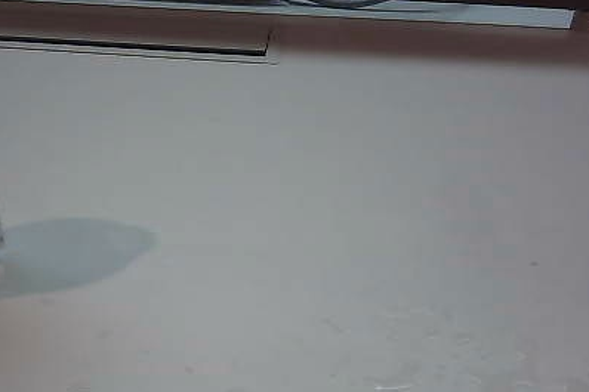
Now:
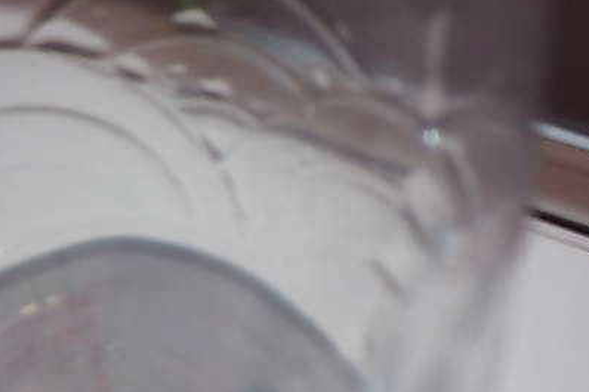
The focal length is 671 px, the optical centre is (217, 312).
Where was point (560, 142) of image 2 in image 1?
[179, 8]
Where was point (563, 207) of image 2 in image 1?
[167, 41]
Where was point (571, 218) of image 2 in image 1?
[171, 44]
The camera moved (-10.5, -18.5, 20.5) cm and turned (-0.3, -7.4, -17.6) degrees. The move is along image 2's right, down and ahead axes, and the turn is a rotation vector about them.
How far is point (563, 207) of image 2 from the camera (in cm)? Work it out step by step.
Match in image 1: (167, 41)
Lens distortion: small
Corrected for the turn = (167, 41) rotated by (0.3, 7.4, 17.6) degrees = (338, 46)
Disparity in x = 338 − 563 = -225 px
Pixels from centre = 338 − 217 = 121 px
Depth = (focal length × move right − pixels from centre × move ahead) / disparity = (671 × (-10.5) − 121 × 20.5) / (-225) = (-7045.5 − 2480.5) / (-225) = -9526 / (-225) = 42.3 cm
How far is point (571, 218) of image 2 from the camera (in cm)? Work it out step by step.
Match in image 1: (171, 44)
Lens distortion: small
Corrected for the turn = (171, 44) rotated by (0.3, 7.4, 17.6) degrees = (341, 50)
Disparity in x = 341 − 571 = -230 px
Pixels from centre = 341 − 217 = 124 px
Depth = (focal length × move right − pixels from centre × move ahead) / disparity = (671 × (-10.5) − 124 × 20.5) / (-230) = (-7045.5 − 2542) / (-230) = -9587.5 / (-230) = 41.7 cm
